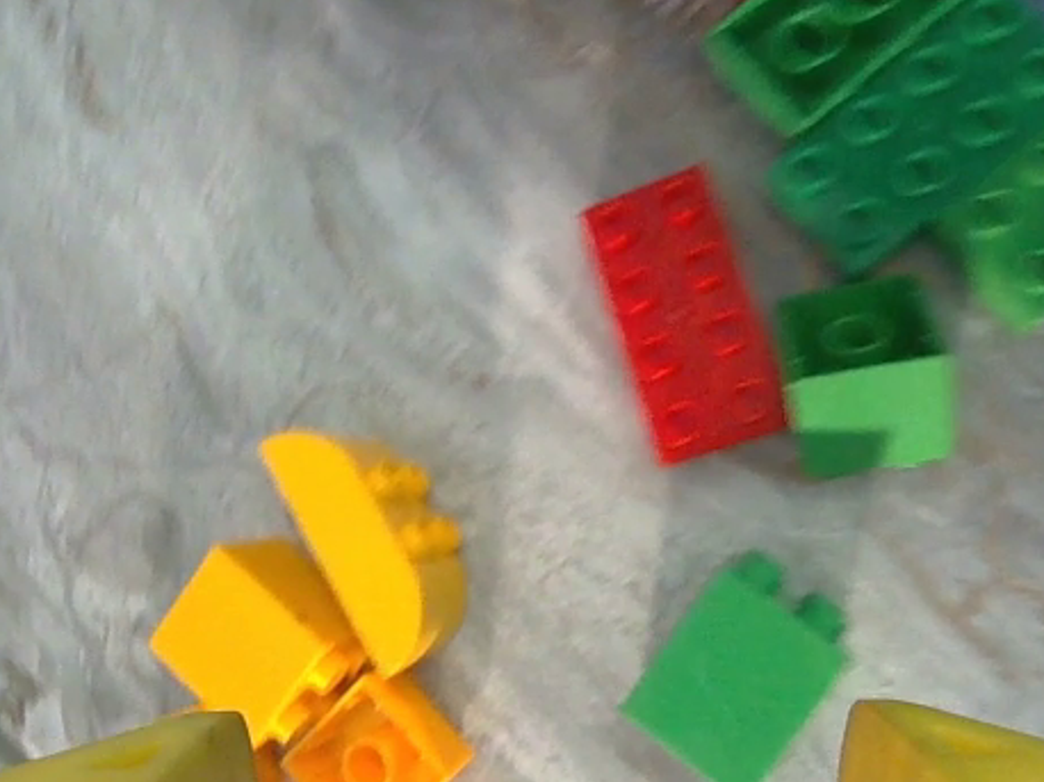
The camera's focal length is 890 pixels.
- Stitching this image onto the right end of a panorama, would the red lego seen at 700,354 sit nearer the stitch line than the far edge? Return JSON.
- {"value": "no"}
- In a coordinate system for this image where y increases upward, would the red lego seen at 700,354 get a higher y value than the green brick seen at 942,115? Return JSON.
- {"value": "no"}
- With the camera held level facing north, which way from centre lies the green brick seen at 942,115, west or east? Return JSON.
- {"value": "east"}
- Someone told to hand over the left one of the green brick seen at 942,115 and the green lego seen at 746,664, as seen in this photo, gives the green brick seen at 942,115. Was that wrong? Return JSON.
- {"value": "yes"}
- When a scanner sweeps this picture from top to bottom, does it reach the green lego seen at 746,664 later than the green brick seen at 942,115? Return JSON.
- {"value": "yes"}
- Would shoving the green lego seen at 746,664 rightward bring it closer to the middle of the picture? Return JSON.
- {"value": "no"}
